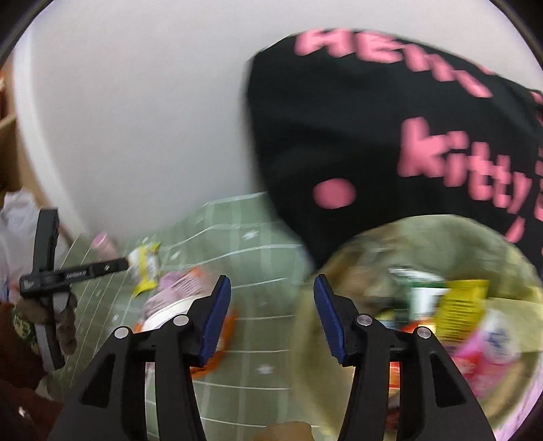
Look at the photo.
The surface at 363,330 has a depth from the camera of 3 inches.
The range from the camera to the surface at 324,198 is 9 inches.
The distance separating the surface at 284,308 and the surface at 324,198 is roughly 6 inches.
Measured from the camera, the surface at 351,198 is 9 inches away.
Depth-wise, the surface at 284,308 exceeds the surface at 308,61 by 3 inches.
From the look of it, the surface at 213,339 is 3 inches from the camera.
The segment joining the surface at 308,61 and the surface at 195,75 has a length of 7 inches.
